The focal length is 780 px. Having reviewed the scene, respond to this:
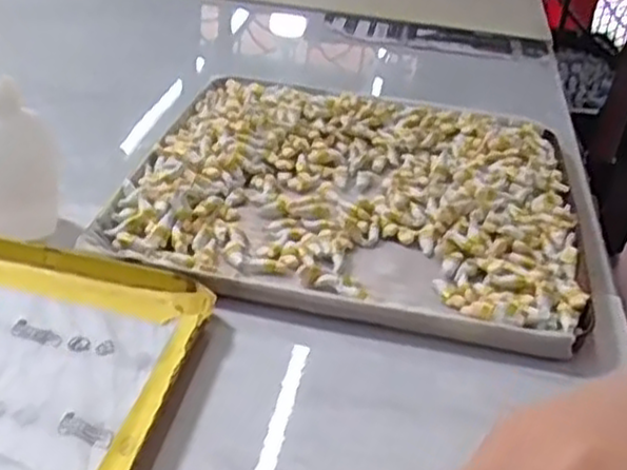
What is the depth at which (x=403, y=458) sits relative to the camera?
28.8 centimetres

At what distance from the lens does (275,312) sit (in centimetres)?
35.0

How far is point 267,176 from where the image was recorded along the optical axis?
1.460 ft

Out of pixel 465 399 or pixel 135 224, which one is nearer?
pixel 465 399

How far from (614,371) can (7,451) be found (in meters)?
0.250

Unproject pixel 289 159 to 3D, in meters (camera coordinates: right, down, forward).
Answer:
(-0.014, -0.044, 0.454)

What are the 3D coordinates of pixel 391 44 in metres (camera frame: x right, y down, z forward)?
(0.067, -0.164, 0.674)

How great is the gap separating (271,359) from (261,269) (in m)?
0.056

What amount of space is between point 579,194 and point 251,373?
232mm

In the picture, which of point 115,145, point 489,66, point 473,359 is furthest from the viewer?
point 489,66

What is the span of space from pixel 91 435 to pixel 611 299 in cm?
25.3

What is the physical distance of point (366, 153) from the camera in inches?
18.78

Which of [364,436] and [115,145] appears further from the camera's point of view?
[115,145]

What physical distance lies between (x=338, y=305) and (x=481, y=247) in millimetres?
93

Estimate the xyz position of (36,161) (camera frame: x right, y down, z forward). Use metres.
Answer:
(-0.132, -0.035, 0.367)

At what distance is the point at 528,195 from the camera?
1.439ft

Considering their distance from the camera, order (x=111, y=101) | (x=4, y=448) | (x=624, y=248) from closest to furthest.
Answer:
(x=4, y=448) < (x=111, y=101) < (x=624, y=248)

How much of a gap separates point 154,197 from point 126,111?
0.145 m

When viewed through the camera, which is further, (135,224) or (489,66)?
(489,66)

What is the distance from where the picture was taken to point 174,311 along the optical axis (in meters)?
0.343

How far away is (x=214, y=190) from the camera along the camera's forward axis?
41.8cm

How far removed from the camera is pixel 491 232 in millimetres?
410

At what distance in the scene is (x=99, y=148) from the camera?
47.4 centimetres
